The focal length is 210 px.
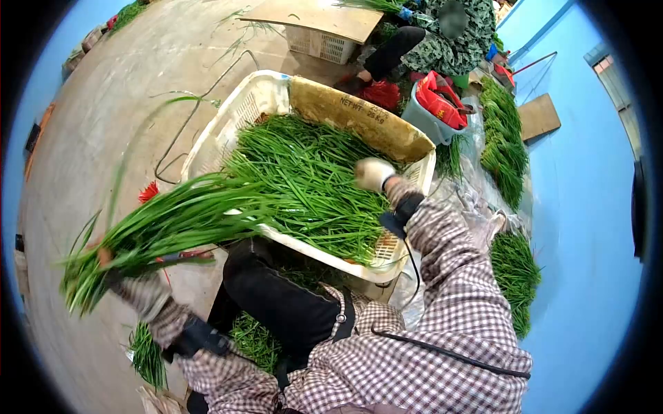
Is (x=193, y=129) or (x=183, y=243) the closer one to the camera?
(x=183, y=243)

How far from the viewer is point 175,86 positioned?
94.8cm

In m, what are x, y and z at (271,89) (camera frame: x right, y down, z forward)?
(-0.206, -0.454, 0.692)

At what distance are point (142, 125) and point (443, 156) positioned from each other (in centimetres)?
182.0

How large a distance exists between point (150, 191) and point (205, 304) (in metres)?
0.39

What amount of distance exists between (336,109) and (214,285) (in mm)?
655

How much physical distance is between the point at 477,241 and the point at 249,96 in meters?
1.30

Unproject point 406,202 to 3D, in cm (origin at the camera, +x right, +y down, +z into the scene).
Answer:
(15.2, -1.3, 37.9)

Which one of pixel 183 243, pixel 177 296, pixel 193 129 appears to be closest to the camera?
pixel 183 243

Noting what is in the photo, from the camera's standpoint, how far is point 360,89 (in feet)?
3.27

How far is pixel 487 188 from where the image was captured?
102.3 cm

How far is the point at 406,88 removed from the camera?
1.06 metres

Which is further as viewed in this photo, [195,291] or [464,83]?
[464,83]

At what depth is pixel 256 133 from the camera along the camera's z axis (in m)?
0.70

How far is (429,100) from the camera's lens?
2.307ft

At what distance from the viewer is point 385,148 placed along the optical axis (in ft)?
2.37

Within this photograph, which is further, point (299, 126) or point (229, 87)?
point (229, 87)

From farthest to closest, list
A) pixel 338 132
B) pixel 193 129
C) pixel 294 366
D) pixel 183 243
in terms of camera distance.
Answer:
1. pixel 193 129
2. pixel 338 132
3. pixel 294 366
4. pixel 183 243

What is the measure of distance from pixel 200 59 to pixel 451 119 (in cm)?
158.4

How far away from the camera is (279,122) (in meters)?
0.78

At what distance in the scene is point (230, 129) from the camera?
637 millimetres

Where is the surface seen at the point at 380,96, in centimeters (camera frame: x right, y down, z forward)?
(29.2, -60.1, 98.6)

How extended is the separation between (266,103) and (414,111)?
2.039ft
